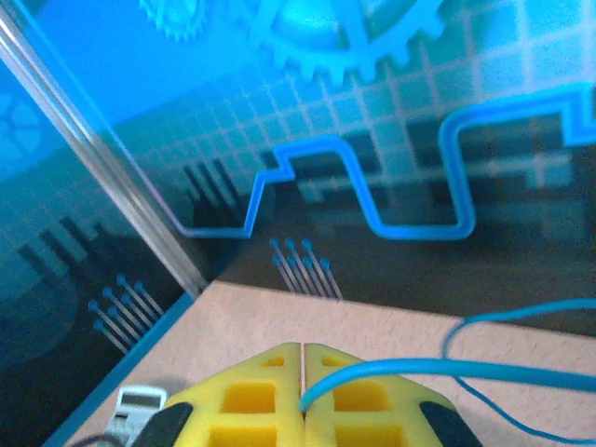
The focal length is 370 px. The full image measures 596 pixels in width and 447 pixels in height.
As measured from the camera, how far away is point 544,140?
1.022 feet

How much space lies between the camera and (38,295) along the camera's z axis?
0.670 m

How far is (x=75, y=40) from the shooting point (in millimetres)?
573

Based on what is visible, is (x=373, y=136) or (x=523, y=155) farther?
(x=373, y=136)

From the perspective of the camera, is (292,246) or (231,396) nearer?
(231,396)

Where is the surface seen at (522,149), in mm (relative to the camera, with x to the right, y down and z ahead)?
(202, -70, 326)

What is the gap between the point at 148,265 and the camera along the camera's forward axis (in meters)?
0.832

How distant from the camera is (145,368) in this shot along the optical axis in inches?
27.96

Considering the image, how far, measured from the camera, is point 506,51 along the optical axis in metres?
0.287

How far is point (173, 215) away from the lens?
30.40 inches

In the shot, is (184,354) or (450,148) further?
(184,354)

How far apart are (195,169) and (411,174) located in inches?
14.74

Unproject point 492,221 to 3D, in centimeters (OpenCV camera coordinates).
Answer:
(20.5, -0.6, 38.6)

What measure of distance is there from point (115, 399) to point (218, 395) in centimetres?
74.7

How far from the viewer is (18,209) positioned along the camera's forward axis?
2.126ft

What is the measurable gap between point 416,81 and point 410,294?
0.997ft

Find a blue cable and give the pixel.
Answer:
[428,368]

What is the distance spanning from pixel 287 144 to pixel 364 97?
0.132 metres
